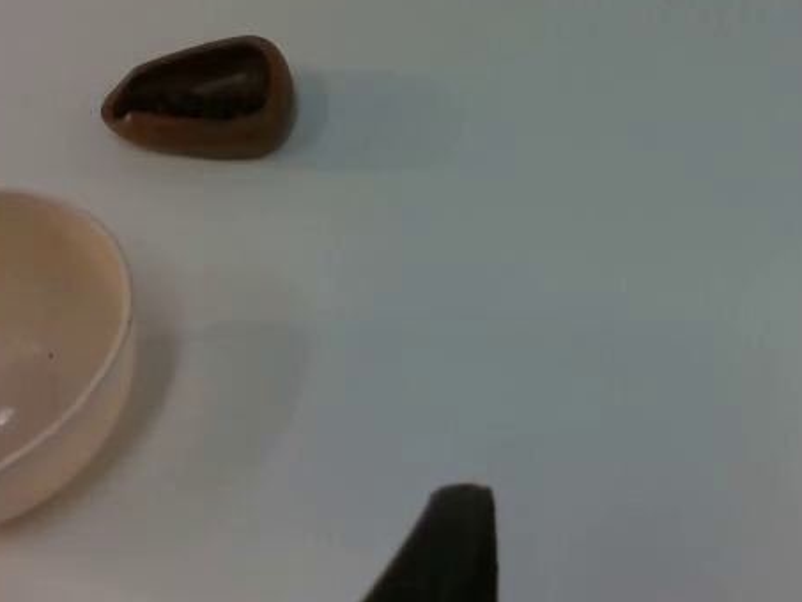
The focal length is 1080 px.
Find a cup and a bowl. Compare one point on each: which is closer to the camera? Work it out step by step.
Cup: at (200, 100), depth: about 55.2 cm
Bowl: at (30, 362), depth: about 46.9 cm
Comparison: 46.9 < 55.2
Closer to the camera: bowl
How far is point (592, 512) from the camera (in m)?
0.42
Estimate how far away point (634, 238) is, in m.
0.51
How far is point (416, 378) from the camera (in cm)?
45.9
